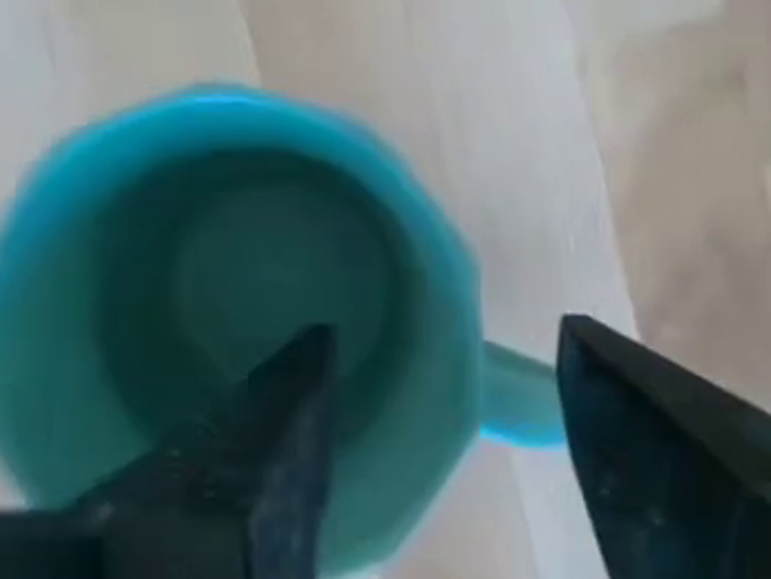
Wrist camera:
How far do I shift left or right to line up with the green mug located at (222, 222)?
Left by 5.4cm
